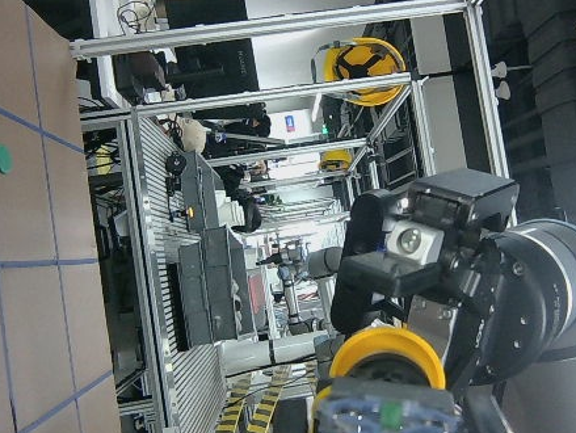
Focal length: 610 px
Operator: For this photo, is point <291, 91> or point <59, 134> closer to the camera?
a) point <291, 91>
b) point <59, 134>
Robot: b
Operator: Could you check which is nearer to the camera, point <142, 329> or point <28, 108>?
a) point <142, 329>
b) point <28, 108>
Robot: b
Operator: Measure how far point <291, 91> and point <142, 329> are from each other.
a) 2.14 metres
b) 0.80 metres
c) 1.31 metres
Robot: b
Operator: What's the straight distance from point <61, 138> over to point <353, 16>?
a) 0.64 metres
b) 0.14 metres
c) 0.30 metres
Robot: a
Operator: Please compute the straight-line distance between point <59, 134> and point <110, 394>.
a) 0.50 metres
b) 0.28 metres
Robot: a
Operator: i need the depth for point <110, 394>
a) 1.96 metres
b) 5.16 metres
c) 1.21 metres
d) 3.18 metres
Robot: c
Operator: Depth reading at point <61, 138>?
a) 0.54 metres
b) 1.18 metres
Robot: b
Operator: Depth to point <353, 16>, please.
a) 1.31 metres
b) 5.62 metres
c) 0.63 metres
d) 2.72 metres
Robot: a
